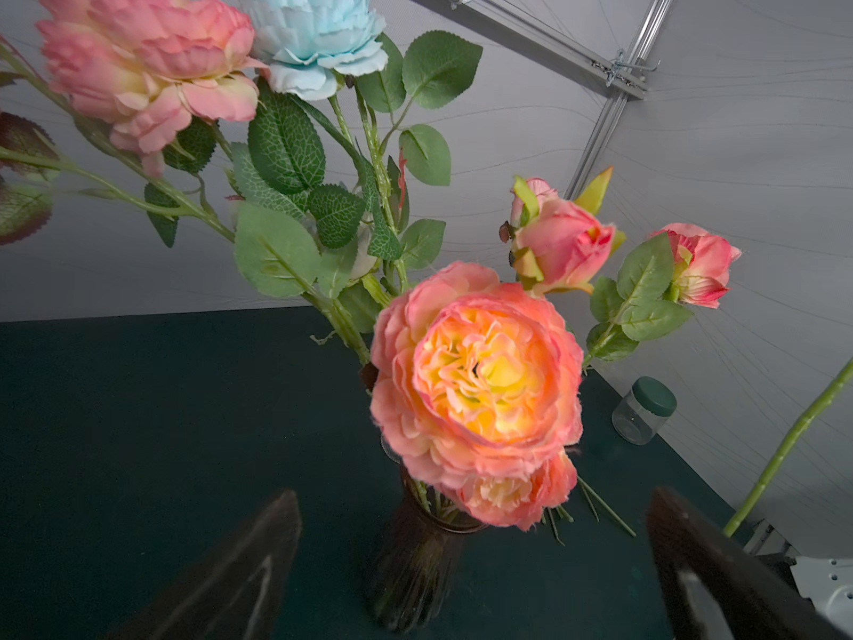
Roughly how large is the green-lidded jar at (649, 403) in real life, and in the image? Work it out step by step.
Real size ≈ 12.9 cm
Opposite edges: (621, 435), (665, 385)
Apparent size = √((665 − 621)² + (435 − 385)²) = 67 px
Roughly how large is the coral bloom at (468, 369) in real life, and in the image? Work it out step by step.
Real size ≈ 7.2 cm
Opposite edges: (416, 286), (533, 473)
Apparent size = √((533 − 416)² + (473 − 286)²) = 221 px
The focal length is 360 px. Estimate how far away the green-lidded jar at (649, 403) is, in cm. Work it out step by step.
Distance from the camera = focal length × real size ÷ apparent size = 360 × 12.9 ÷ 67 = 69.3 cm
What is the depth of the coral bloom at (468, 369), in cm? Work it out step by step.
Distance from the camera = focal length × real size ÷ apparent size = 360 × 7.2 ÷ 221 = 11.7 cm
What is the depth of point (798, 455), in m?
0.638
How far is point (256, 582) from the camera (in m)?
0.080
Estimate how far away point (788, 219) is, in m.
0.626
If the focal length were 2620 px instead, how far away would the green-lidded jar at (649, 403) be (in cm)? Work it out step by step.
Distance from the camera = focal length × real size ÷ apparent size = 2620 × 12.9 ÷ 67 = 504.4 cm
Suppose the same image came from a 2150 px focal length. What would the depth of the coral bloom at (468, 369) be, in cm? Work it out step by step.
Distance from the camera = focal length × real size ÷ apparent size = 2150 × 7.2 ÷ 221 = 70.0 cm
